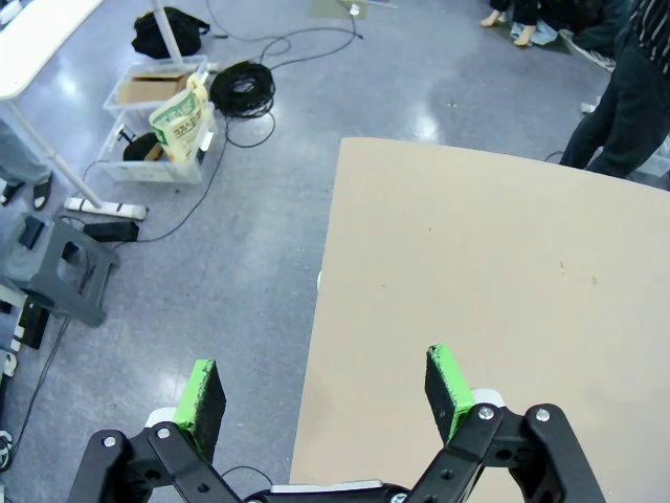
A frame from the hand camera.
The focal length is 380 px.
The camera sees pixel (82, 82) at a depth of 2.19m.
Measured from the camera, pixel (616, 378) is 0.39m away.
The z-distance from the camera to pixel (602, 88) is 1.83m.
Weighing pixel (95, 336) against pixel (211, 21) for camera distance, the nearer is pixel (95, 336).
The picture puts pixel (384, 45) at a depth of 1.98m.
